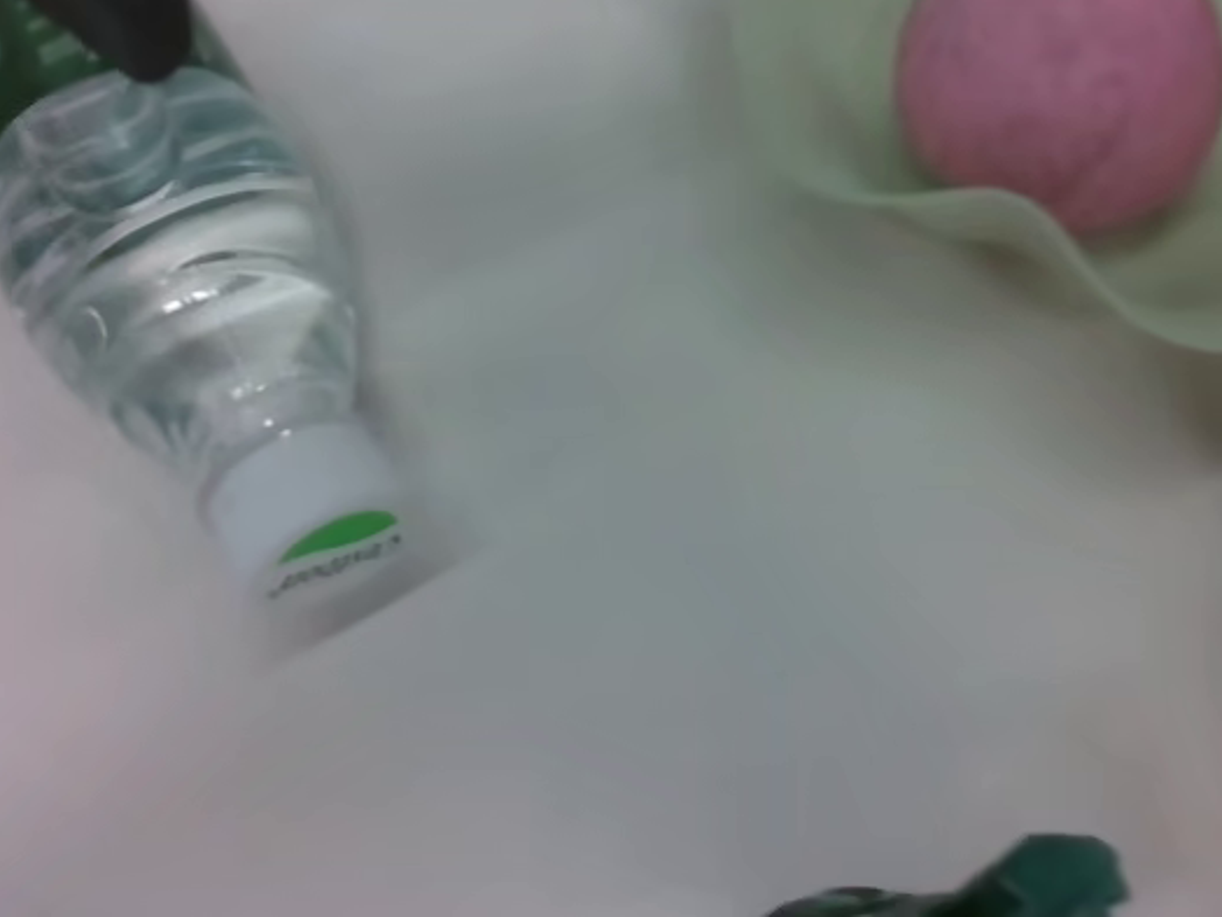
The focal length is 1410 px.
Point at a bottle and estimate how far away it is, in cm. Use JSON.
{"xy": [152, 222], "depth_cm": 25.0}
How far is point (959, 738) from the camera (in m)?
0.249
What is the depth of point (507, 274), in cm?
30.3
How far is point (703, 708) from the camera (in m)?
0.253
